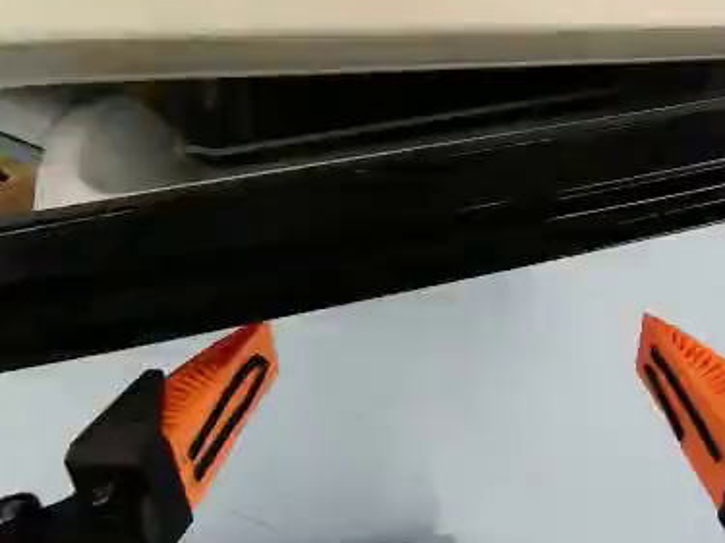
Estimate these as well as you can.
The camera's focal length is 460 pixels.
Query: From the viewpoint of this shot, is point (532, 325) under 40cm away? Return JSON.
Result: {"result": false}
Query: Determine whether point (300, 414) or point (430, 4) is closer to the camera. Return JSON.
Result: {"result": "point (430, 4)"}
Query: How far away does point (700, 371) sit from the point where this was shot? Answer in centimetres. Roughly is fine. Return JSON.
Result: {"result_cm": 13}
